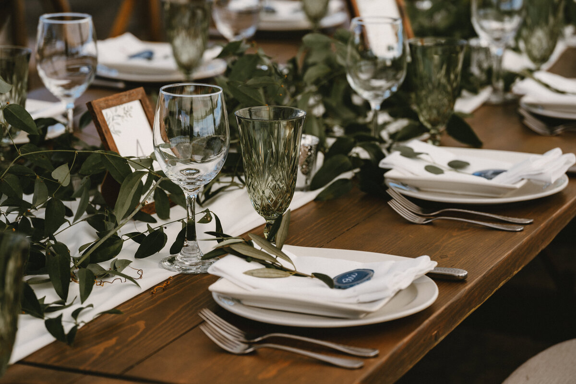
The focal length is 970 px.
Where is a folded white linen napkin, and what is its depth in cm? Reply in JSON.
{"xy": [332, 268], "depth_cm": 110.4}
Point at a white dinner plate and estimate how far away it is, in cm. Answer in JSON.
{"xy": [386, 312], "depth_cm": 102.2}
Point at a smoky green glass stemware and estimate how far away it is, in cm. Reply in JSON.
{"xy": [270, 158], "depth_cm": 116.4}
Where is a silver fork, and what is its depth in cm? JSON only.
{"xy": [255, 337], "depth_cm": 100.6}
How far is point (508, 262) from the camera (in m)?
1.209
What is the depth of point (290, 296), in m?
1.015
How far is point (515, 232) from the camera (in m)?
1.284
